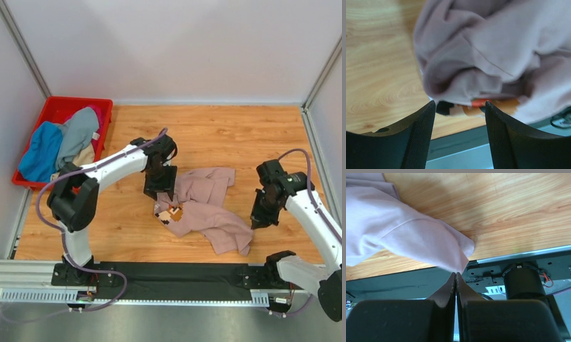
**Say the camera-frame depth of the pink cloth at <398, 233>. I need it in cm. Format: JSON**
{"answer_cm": 18.4}

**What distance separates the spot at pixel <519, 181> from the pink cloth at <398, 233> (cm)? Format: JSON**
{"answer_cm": 16.7}

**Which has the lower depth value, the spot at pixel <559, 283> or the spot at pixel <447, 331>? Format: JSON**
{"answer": "spot at pixel <447, 331>"}

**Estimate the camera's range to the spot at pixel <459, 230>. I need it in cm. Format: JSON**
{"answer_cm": 22.5}

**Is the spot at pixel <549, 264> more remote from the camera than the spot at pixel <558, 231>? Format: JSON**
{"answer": true}

